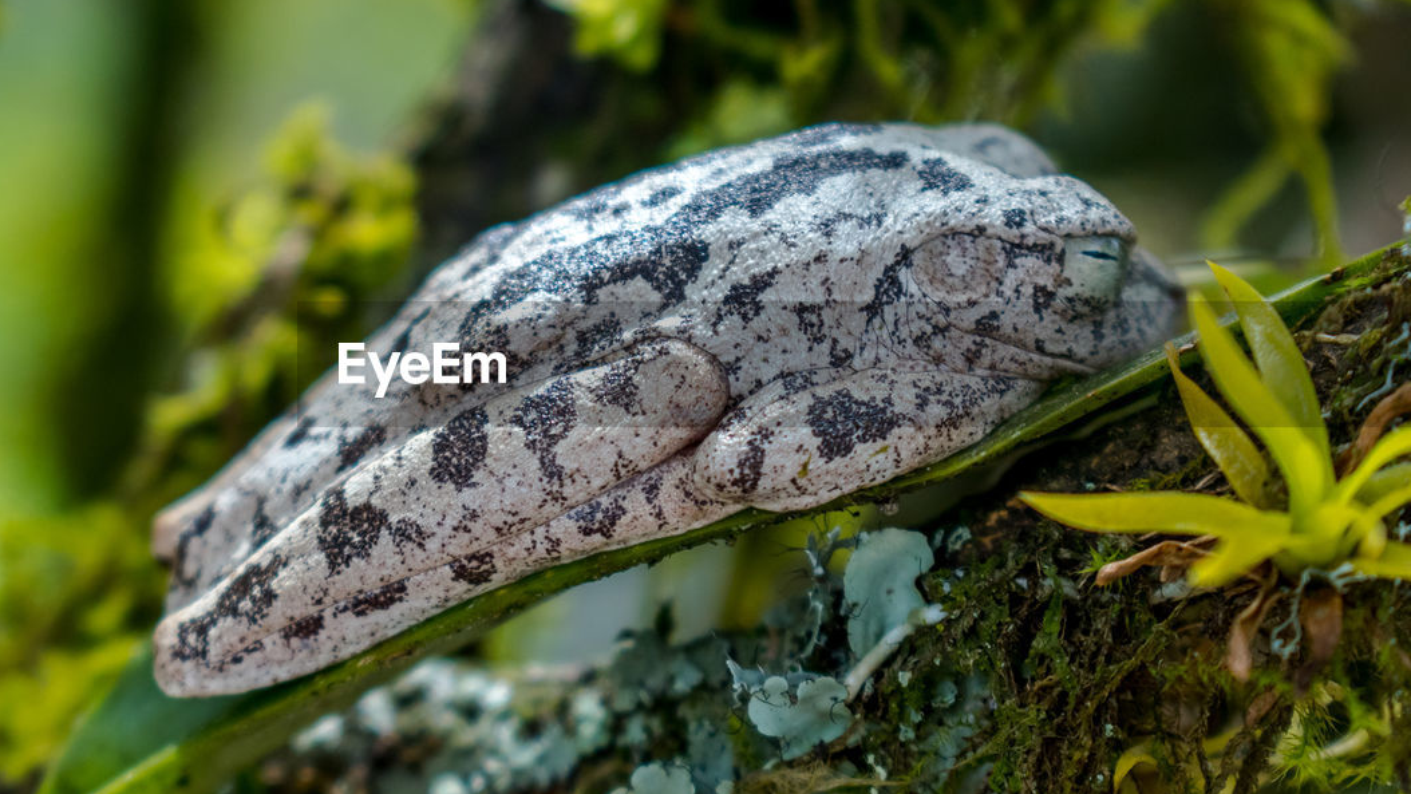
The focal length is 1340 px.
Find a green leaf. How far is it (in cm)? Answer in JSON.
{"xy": [1159, 514], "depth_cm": 7.0}
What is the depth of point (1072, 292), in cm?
8.4
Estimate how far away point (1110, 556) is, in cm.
7.6
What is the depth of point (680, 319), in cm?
8.6
